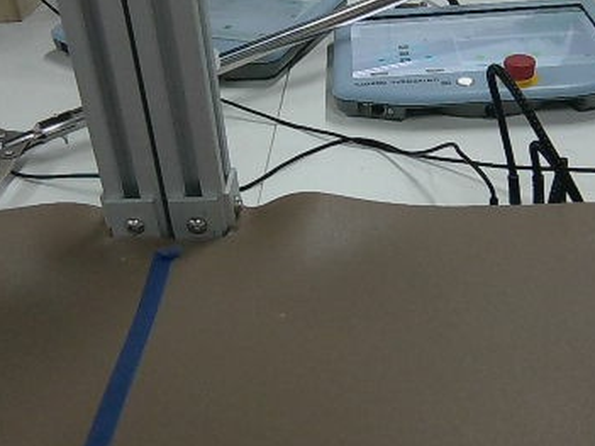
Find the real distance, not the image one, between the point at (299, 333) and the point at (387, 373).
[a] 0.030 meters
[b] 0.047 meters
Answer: b
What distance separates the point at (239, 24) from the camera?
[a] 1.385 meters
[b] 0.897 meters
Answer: b
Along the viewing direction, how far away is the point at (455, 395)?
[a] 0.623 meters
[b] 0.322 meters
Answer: b
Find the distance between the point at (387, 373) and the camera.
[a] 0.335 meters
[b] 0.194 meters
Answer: a
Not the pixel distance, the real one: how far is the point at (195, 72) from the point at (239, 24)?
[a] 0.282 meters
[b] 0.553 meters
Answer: b
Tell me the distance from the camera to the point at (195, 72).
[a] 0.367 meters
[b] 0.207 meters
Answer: a
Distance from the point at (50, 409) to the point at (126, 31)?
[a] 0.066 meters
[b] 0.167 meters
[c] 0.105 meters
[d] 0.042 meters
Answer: b
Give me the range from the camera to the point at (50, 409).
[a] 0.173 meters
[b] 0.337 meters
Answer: b
